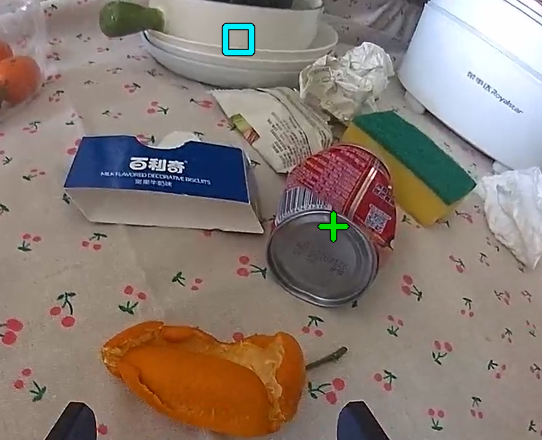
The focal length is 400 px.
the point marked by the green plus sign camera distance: 171 mm
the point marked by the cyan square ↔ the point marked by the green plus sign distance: 185 mm
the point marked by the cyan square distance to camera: 283 mm
